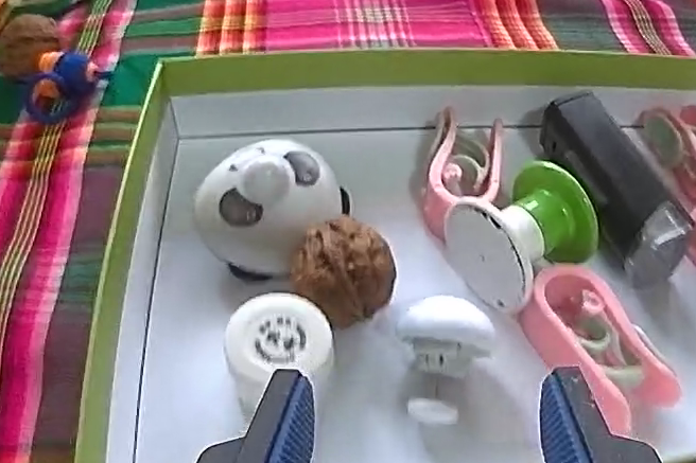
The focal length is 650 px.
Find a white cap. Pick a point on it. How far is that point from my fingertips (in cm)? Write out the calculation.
Where the fingertips would meet: at (424, 391), depth ≈ 13.1 cm
White cap: at (268, 334), depth ≈ 15.3 cm
Forward = object depth - fingertip depth = 15.3 - 13.1 = 2.2 cm
Right of the fingertips ≈ -3.8 cm
Down from the fingertips ≈ -0.7 cm
Total distance = √(forward² + right² + down²) = √(2.2² + (-3.8)² + (-0.7)²) = 4.4 cm
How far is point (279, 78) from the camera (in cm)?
21.0
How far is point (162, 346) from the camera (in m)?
0.17
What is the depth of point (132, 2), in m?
0.28
